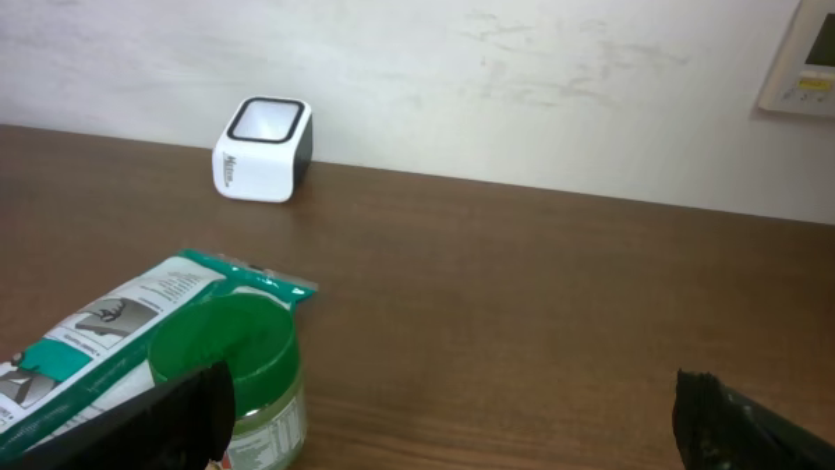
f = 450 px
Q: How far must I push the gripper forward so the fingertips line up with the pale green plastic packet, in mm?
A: approx. 139 millimeters
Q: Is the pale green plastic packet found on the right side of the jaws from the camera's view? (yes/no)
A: no
